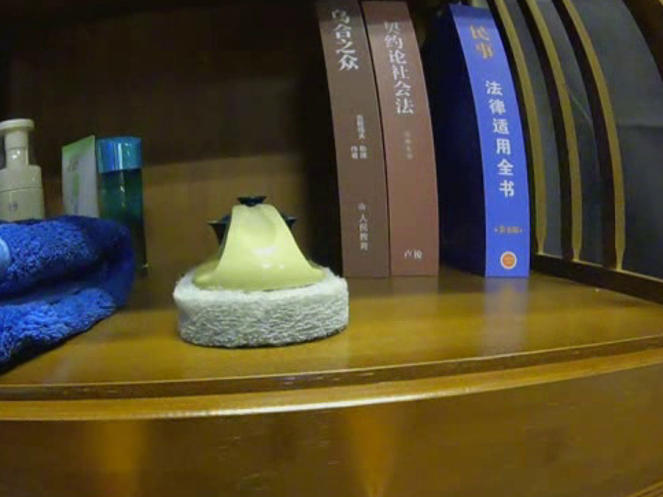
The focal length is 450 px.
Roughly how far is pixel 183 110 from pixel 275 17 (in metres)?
0.183

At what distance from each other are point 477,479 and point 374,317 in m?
0.101

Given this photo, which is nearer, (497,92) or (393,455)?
(393,455)

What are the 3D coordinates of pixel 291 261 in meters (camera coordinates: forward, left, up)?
(0.180, 0.016, -0.006)

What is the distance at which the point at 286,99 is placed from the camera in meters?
0.485

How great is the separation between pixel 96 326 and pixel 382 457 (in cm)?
15.9

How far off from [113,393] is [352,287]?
18.9 cm

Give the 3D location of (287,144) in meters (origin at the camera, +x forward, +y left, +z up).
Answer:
(0.486, 0.044, 0.133)

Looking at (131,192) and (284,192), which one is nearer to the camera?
(131,192)

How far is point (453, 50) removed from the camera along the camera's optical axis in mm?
339

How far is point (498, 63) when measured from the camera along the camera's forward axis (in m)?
0.328

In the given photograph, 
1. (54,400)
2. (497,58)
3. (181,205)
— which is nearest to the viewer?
(54,400)

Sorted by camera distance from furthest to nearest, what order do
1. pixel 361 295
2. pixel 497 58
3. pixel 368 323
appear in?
1. pixel 497 58
2. pixel 361 295
3. pixel 368 323

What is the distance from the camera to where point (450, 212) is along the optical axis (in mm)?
390

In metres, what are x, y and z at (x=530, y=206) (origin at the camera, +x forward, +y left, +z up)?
(0.377, -0.179, 0.051)

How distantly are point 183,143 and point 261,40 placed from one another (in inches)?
6.91

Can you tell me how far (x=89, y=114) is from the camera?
444 millimetres

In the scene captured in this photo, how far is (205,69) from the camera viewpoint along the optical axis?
468 millimetres

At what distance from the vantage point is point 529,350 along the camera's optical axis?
150 millimetres

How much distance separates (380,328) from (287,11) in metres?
0.489

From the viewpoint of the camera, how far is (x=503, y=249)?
33.6 cm

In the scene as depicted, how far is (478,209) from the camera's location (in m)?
0.344
